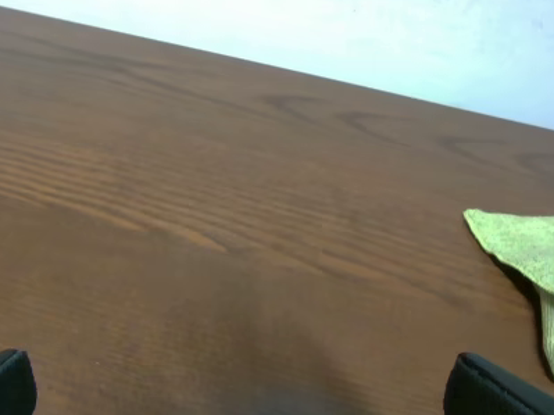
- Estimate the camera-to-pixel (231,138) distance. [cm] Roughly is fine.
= 45
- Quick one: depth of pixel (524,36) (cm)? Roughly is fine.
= 58
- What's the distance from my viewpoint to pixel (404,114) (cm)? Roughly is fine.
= 57
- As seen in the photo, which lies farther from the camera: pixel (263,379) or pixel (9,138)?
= pixel (9,138)
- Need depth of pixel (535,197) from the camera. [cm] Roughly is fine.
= 48
